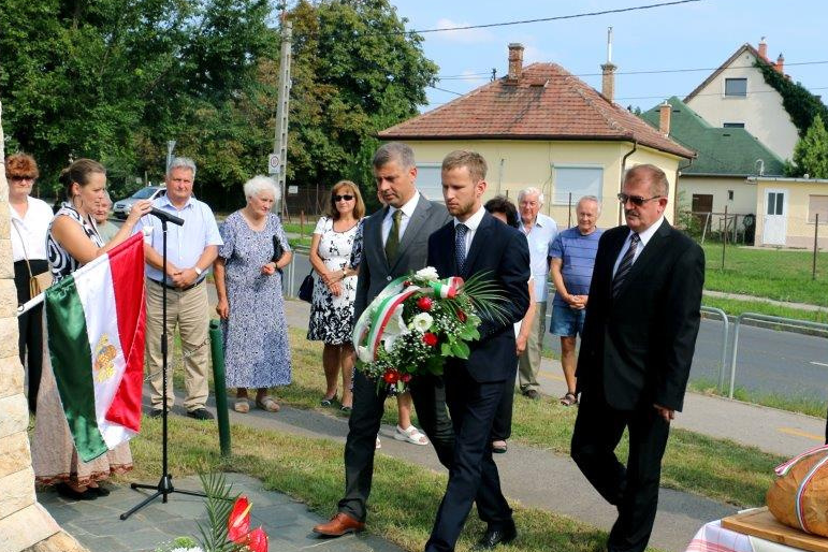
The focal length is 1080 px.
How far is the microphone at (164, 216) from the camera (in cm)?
649.6
